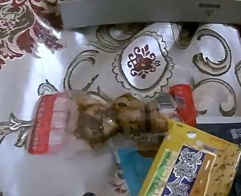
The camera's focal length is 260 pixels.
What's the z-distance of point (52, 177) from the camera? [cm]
Estimated at 17.8cm.
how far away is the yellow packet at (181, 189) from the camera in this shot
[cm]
Estimated at 14.0cm.
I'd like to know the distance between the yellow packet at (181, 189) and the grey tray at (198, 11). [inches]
7.9in
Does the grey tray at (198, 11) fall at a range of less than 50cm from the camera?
Yes.
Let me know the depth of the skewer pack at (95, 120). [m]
Estimated at 0.197m.
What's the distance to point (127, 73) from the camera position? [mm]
Somewhere near 241mm.
